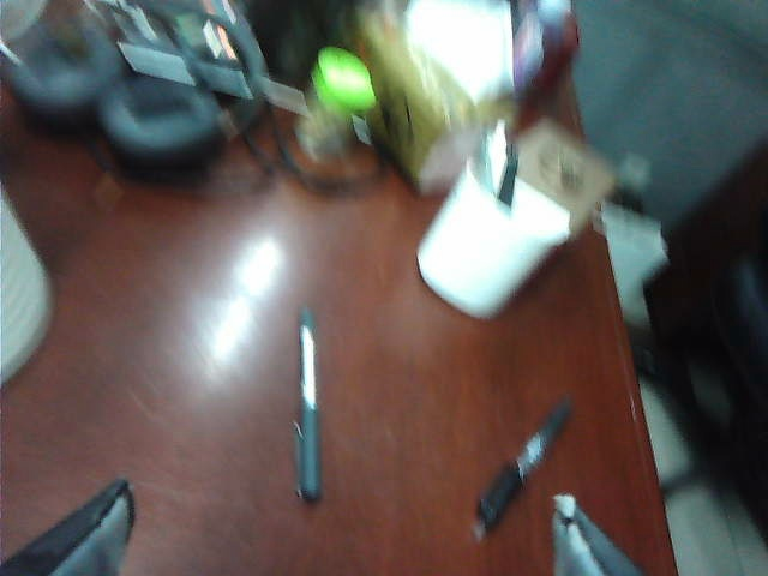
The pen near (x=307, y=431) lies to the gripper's left.
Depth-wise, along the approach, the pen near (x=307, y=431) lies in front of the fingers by 18.4 centimeters.
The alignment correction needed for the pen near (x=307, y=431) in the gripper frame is 4.5 centimeters to the left and 15.7 centimeters down.
